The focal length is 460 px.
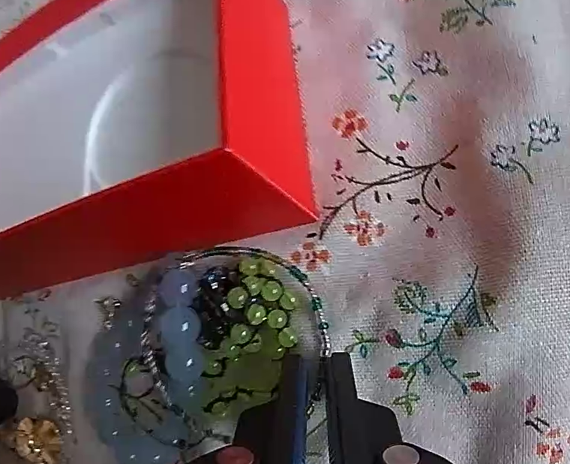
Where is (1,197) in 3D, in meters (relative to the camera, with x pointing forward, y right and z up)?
(0.162, -0.116, 0.015)

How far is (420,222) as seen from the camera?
5.14 inches

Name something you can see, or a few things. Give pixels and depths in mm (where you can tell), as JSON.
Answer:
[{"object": "green bead bracelet", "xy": [256, 317]}, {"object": "gold earrings", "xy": [38, 438], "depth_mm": 169}, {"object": "red box", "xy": [263, 81], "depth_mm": 123}, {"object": "pale blue bead bracelet", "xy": [159, 383]}]

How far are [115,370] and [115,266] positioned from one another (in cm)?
3.9

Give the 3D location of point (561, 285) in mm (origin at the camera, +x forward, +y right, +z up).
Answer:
(104, 71, -13)

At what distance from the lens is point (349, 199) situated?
0.142 meters

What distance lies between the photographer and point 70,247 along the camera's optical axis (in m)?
0.139

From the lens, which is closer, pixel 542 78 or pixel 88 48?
pixel 542 78

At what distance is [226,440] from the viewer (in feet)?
0.449

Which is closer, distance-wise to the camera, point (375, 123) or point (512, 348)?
point (512, 348)

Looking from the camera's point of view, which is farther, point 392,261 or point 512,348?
point 392,261

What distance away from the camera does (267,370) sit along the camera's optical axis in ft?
0.424

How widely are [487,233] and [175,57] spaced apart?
10.8 cm

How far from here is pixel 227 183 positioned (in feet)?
0.359

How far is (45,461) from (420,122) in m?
0.204

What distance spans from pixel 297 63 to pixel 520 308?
0.372 feet

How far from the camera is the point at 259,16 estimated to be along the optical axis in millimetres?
131

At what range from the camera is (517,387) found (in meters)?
0.104
